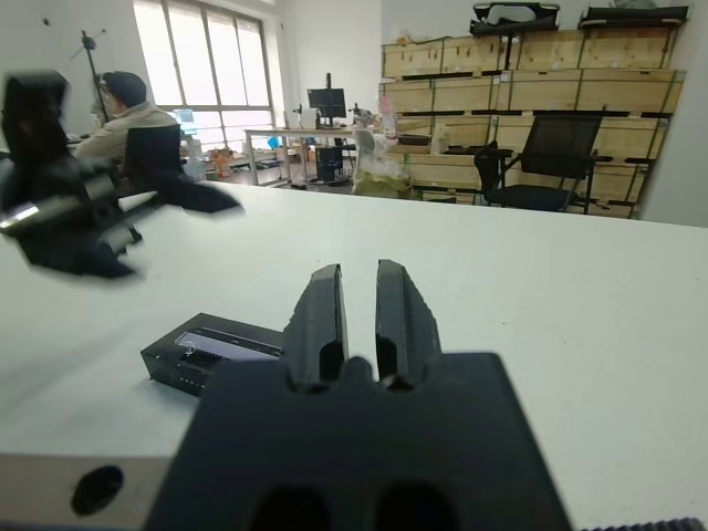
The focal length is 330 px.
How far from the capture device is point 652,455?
0.17 m

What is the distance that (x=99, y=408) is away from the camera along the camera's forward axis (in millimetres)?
211

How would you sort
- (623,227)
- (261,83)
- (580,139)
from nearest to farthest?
(623,227)
(580,139)
(261,83)

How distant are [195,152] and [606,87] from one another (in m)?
3.57

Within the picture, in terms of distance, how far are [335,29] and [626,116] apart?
3.25 m

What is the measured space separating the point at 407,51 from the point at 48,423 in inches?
129.24

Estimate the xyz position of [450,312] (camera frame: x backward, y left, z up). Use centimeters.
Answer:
(-30.8, -8.0, -2.7)

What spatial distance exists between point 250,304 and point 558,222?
51.8cm

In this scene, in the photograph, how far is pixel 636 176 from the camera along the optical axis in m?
2.14

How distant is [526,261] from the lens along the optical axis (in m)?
0.41

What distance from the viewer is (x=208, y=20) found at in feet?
12.59

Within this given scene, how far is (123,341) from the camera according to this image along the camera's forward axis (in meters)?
0.28

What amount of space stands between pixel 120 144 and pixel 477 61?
2478 mm

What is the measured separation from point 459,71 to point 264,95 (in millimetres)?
3282

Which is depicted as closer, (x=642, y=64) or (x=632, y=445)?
(x=632, y=445)

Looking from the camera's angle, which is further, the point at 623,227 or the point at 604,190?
the point at 604,190

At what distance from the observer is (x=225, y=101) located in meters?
4.26

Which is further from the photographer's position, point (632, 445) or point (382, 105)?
point (382, 105)

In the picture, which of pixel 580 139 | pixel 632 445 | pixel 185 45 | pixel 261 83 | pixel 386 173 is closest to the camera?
pixel 632 445

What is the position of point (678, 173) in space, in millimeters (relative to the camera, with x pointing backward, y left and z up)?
(-1895, -1852, 655)

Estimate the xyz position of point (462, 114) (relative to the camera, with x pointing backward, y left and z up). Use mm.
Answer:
(-2648, -787, 1368)

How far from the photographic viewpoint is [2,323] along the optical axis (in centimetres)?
30.2

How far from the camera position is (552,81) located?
2.20 metres
